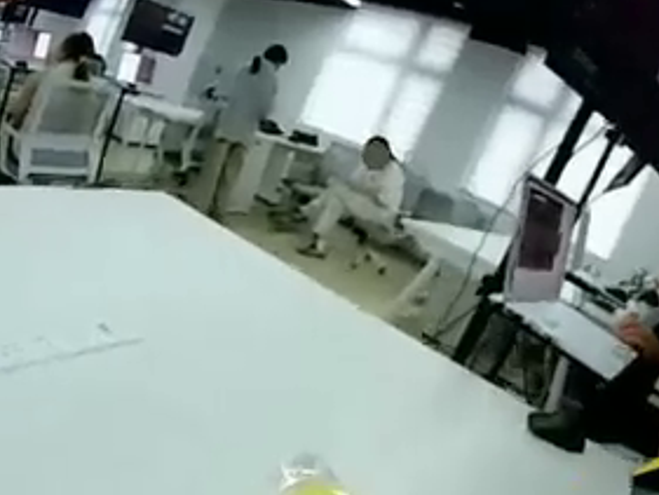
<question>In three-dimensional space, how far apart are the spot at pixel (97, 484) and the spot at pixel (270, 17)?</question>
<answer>6.76 meters.</answer>
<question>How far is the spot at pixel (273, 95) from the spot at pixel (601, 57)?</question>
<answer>3.26 meters.</answer>
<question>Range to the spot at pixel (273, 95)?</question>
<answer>3.74 meters.</answer>
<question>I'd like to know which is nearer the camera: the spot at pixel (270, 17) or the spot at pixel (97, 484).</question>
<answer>The spot at pixel (97, 484).</answer>
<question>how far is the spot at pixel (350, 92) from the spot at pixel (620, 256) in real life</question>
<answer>3.47 meters.</answer>
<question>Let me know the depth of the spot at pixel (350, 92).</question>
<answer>5.64 meters.</answer>
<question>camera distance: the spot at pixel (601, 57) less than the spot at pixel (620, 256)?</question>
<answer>Yes.</answer>
